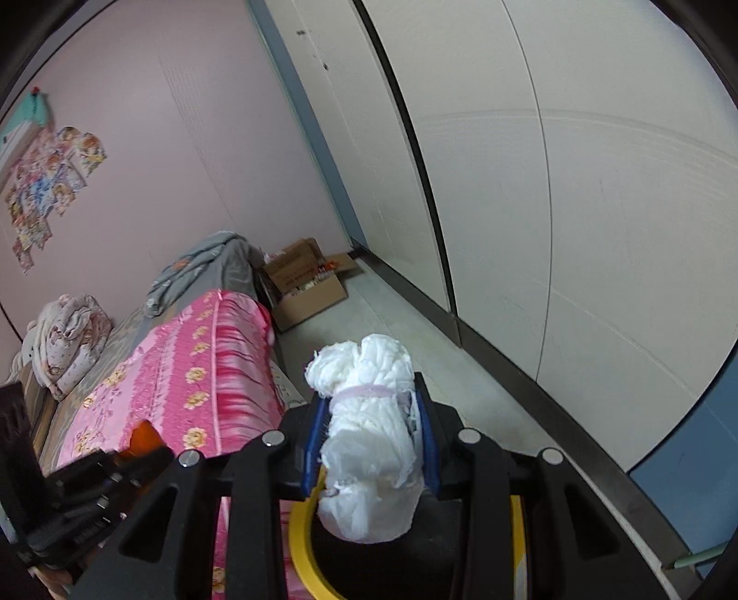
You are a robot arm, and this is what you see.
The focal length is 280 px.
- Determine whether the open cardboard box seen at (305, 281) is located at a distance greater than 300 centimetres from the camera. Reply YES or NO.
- NO
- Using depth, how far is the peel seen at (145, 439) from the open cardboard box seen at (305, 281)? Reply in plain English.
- Roughly 150.4 centimetres in a straight line.
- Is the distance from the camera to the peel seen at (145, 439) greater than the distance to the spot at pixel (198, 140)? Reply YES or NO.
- NO
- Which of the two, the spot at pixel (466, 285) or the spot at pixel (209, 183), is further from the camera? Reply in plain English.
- I think the spot at pixel (209, 183).
